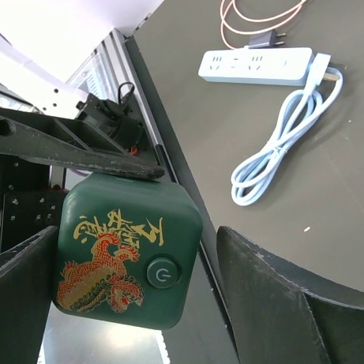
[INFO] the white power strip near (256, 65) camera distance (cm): 44.5
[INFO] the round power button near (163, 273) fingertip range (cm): 3.3
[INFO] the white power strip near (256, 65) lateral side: right
